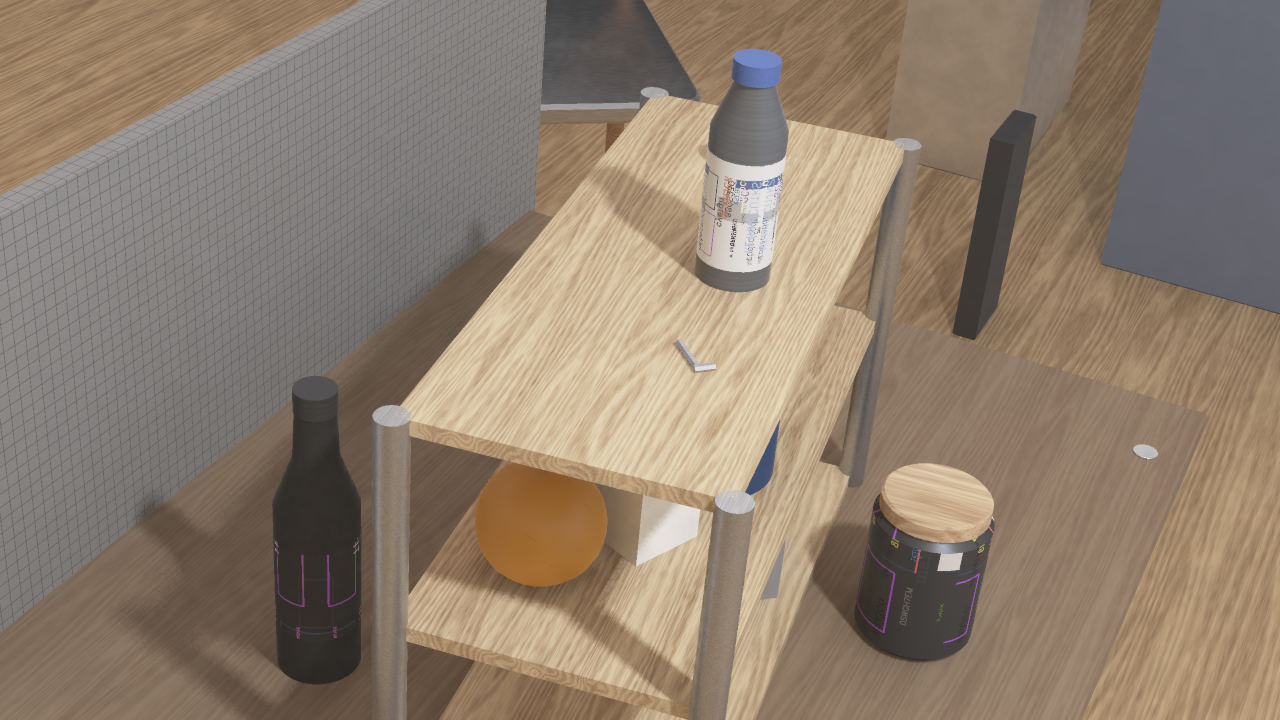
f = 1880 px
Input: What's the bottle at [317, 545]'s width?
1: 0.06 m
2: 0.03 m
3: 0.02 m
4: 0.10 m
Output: 1
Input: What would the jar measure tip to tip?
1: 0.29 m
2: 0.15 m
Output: 2
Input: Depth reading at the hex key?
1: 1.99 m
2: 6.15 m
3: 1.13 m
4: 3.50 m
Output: 3
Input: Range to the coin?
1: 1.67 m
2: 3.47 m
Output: 1
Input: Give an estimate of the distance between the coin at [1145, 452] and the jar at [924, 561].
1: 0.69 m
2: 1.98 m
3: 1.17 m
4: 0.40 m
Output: 4
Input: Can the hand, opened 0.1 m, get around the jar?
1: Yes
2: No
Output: 1
